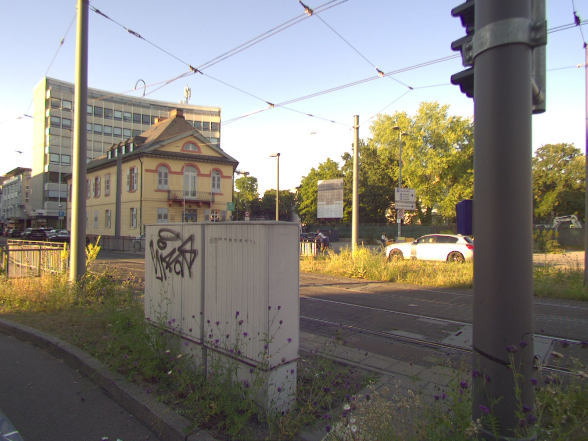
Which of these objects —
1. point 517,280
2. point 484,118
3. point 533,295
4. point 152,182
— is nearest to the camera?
point 484,118

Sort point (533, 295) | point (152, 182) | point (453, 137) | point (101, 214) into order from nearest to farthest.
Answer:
point (533, 295) → point (152, 182) → point (101, 214) → point (453, 137)

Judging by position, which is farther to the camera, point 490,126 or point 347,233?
point 347,233

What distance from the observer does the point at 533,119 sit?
1.82 m

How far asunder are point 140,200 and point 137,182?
196 centimetres

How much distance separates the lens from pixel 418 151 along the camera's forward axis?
5426 centimetres

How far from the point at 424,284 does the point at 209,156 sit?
3247 centimetres

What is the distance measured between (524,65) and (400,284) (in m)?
9.16

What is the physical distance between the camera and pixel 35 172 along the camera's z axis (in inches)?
2608

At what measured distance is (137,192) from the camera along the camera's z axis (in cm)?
3628

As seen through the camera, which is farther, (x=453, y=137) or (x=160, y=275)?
(x=453, y=137)

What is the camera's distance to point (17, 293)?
6422mm

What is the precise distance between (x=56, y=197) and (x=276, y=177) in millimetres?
62551

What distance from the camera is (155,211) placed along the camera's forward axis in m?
36.1

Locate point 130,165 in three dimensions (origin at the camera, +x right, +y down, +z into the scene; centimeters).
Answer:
(-1734, -566, 3774)

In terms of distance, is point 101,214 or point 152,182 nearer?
point 152,182

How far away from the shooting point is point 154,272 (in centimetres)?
1226

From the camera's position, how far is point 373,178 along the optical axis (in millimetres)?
61343

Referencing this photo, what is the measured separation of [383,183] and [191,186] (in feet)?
111

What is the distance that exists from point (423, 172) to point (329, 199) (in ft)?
47.7

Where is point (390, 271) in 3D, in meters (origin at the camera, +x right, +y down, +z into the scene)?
(2.99, 1.54, 11.59)

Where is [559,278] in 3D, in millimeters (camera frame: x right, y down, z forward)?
(7547, 1609, 10948)

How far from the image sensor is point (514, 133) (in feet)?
6.10
